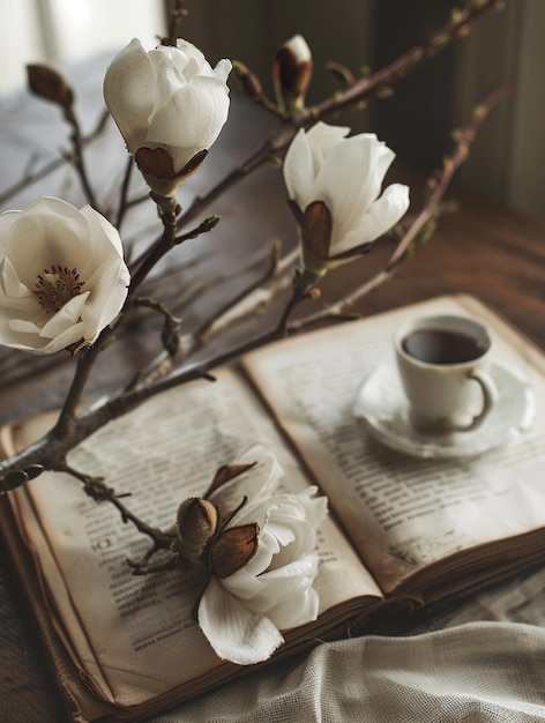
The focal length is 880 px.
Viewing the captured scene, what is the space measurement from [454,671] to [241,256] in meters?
0.63

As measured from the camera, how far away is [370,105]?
1.78 metres

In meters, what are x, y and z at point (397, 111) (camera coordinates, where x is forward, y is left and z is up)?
(1.70, -0.24, 0.48)

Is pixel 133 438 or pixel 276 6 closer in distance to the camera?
pixel 133 438

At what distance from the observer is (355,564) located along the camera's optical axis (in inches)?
27.0

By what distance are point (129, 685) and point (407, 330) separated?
402 millimetres

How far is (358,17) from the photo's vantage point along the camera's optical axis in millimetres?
1718

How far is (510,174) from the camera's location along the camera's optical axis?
1452 mm

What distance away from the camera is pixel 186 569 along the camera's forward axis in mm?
674

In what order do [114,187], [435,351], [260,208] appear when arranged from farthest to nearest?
[260,208] > [114,187] > [435,351]

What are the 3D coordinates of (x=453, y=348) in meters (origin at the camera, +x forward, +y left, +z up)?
(0.81, -0.17, 0.01)

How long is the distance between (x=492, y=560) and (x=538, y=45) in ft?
3.05

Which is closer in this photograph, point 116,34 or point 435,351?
point 435,351

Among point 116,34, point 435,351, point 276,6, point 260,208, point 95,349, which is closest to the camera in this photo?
point 95,349

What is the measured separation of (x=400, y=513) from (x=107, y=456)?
0.27 metres

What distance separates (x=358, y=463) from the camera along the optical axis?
31.0 inches

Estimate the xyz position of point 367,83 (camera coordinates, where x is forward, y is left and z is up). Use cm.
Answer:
(84, -9, 27)

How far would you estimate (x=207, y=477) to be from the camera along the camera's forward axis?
2.56 feet

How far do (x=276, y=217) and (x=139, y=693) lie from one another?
2.43 feet

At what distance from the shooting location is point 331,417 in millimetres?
847

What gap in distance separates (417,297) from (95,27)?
1970 millimetres

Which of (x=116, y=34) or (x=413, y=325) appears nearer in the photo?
(x=413, y=325)

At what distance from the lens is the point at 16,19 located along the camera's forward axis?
2.62 metres
